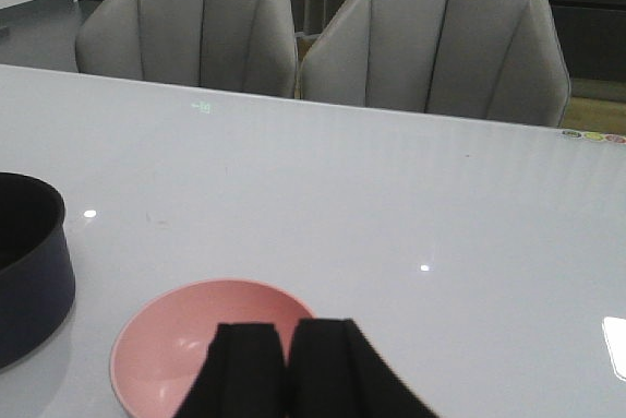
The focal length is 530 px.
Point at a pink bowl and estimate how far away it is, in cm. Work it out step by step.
Position in the image: (159, 350)
Endpoints: (115, 392), (278, 289)
Size in the image = sqrt((278 - 115)^2 + (392 - 289)^2) = 193 px
Actual size ≈ 13.0 cm
Depth = focal length * actual size / size in the image = 530 * 13.0 / 193 = 35.7 cm
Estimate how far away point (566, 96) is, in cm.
85.4
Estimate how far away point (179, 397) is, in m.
0.36
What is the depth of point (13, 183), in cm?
47.0
